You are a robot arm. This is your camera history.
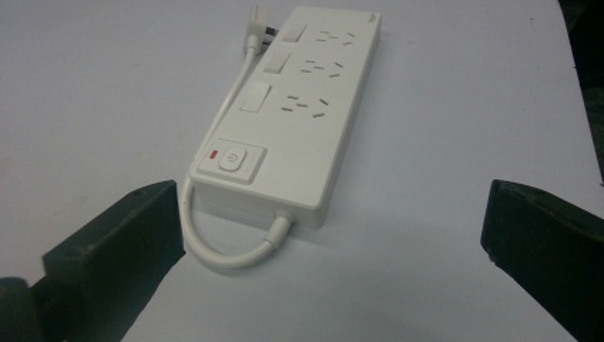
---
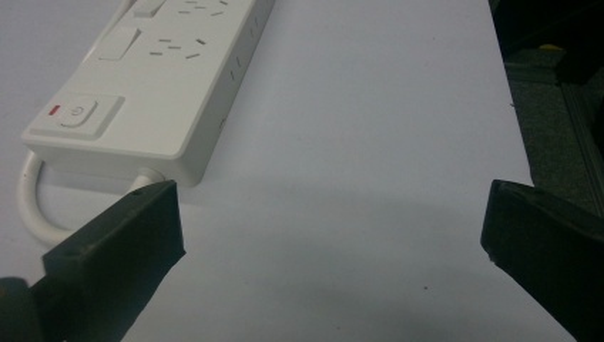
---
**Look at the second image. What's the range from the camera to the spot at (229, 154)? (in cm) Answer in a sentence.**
It's 16.8 centimetres away.

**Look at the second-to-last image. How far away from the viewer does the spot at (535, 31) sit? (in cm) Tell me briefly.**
About 29.7 centimetres.

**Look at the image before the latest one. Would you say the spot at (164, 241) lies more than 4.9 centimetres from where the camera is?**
Yes

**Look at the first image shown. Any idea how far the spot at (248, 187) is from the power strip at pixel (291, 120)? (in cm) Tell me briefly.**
About 5.8 centimetres apart.

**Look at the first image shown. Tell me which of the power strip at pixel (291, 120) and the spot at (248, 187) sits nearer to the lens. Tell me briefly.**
Should be the spot at (248, 187).

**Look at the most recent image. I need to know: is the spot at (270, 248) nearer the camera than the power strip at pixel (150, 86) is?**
Yes

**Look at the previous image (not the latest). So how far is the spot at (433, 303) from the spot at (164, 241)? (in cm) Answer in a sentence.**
The distance is about 14.3 centimetres.

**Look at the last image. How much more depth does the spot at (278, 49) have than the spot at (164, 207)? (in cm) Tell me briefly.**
by 13.8 centimetres

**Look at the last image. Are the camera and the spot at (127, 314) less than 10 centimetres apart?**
Yes

